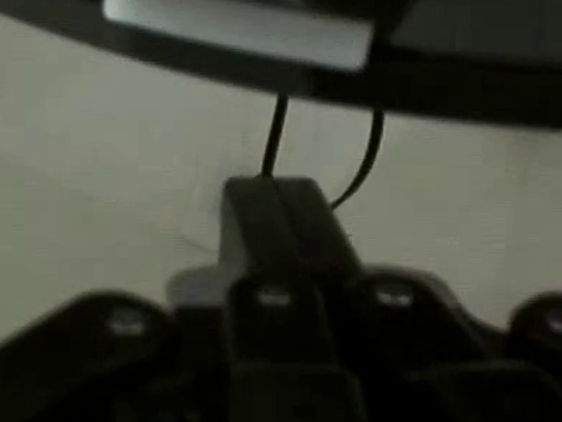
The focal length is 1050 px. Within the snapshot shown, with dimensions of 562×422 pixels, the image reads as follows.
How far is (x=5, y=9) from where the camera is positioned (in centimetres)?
16.6

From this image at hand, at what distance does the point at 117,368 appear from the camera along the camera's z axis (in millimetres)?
112

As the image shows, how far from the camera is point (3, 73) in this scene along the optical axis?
2.078 feet

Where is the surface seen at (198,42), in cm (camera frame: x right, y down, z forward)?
(-1.2, -2.5, 15.8)

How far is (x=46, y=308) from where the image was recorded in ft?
2.122

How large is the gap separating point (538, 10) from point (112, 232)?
0.552 m

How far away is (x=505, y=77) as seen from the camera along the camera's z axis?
15.4cm

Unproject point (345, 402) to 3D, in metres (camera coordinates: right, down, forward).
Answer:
(0.006, 0.018, 0.103)

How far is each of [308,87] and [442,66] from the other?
20 mm

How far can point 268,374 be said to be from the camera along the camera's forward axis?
0.106 meters

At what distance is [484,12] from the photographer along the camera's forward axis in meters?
0.147

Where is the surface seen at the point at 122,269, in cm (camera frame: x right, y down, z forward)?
(-10.3, 3.9, 68.0)

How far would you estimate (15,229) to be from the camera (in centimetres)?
63.6

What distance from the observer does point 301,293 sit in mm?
131
